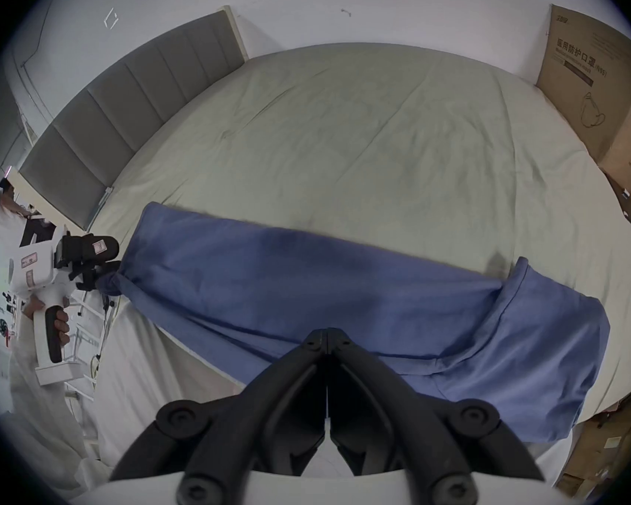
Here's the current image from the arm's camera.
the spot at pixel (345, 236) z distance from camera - 215 millimeters
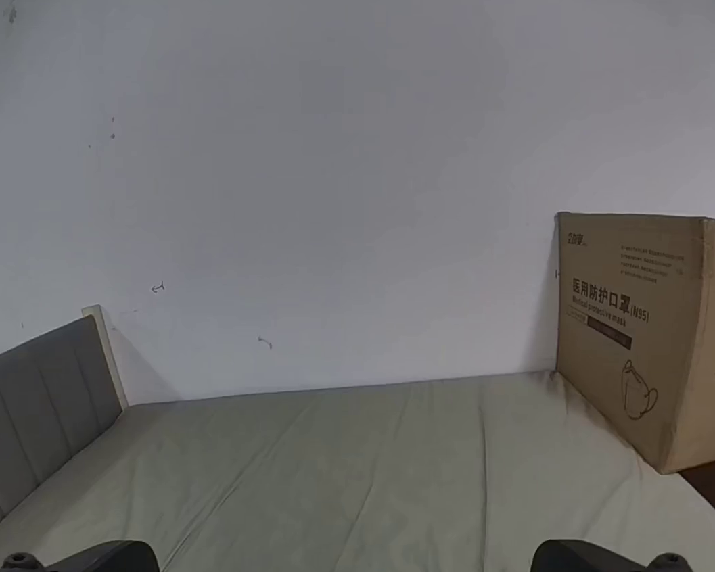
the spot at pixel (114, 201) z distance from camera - 1105 millimeters
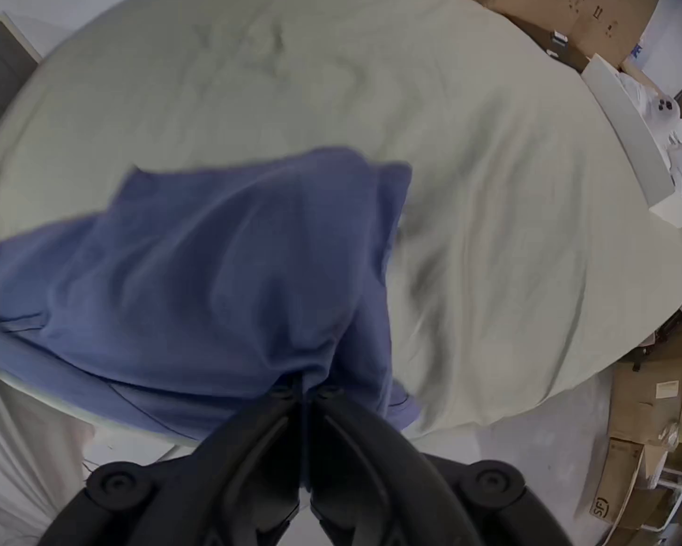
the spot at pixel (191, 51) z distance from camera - 225 millimeters
